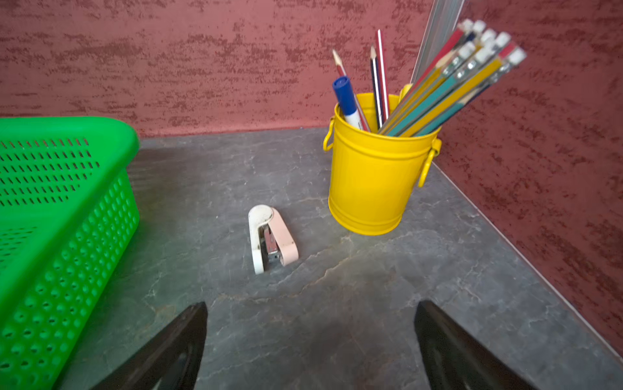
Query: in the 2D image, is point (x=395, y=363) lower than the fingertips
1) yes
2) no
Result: 1
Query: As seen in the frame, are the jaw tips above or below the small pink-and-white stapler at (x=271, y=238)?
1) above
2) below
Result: 2
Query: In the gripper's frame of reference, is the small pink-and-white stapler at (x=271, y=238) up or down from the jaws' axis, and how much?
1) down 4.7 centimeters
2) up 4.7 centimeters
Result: 1
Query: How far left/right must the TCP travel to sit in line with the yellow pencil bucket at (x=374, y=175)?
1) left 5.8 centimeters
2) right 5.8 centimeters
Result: 2
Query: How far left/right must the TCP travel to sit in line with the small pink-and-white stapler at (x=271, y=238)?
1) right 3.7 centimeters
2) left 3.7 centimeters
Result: 2
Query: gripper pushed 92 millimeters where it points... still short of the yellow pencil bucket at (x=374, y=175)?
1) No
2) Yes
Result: 2
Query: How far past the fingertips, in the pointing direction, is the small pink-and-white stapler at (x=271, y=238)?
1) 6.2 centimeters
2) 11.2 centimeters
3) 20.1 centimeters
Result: 2
